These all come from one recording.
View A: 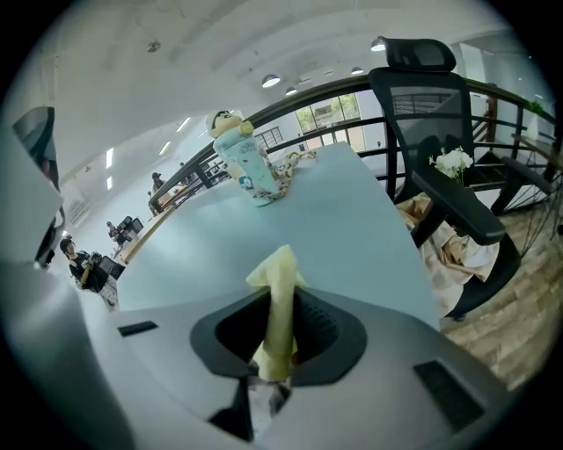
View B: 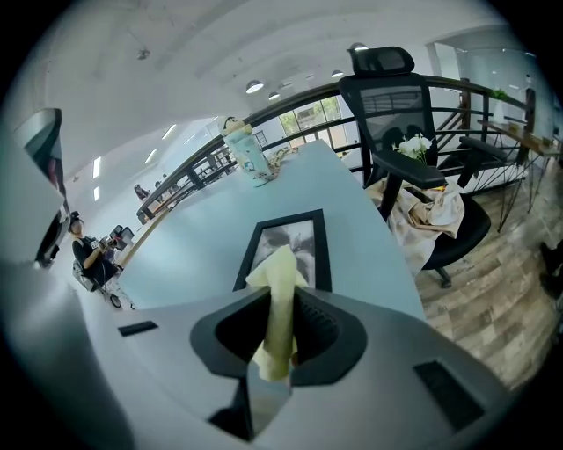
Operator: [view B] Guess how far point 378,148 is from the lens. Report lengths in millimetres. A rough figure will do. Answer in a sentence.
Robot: I'd say 473 mm.
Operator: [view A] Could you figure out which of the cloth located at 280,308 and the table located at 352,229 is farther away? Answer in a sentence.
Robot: I think the table.
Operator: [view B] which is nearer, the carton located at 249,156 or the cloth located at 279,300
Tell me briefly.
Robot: The cloth.
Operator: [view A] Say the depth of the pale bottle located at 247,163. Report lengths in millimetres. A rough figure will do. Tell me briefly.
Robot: Looks like 233 mm.
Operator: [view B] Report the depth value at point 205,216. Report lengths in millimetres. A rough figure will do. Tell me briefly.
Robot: Around 391 mm.
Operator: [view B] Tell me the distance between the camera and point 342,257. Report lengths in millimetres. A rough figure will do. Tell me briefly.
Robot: 133 mm, roughly.
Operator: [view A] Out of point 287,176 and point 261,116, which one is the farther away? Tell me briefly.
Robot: point 261,116
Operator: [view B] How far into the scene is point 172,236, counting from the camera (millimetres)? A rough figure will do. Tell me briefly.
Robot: Roughly 392 mm from the viewpoint.
